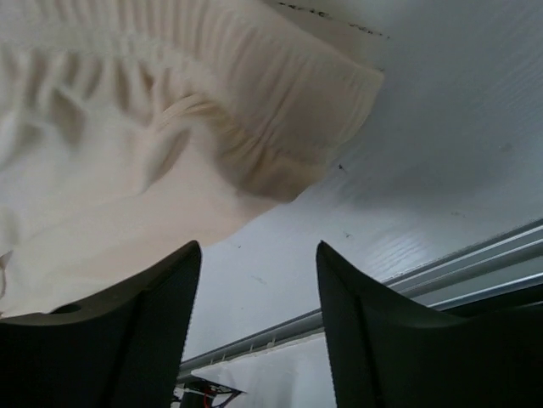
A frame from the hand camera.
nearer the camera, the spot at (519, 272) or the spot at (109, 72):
The spot at (109, 72)
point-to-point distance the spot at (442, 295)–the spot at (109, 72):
9.1 in
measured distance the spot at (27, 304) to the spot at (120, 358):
18.7 in
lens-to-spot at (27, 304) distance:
17.0 in
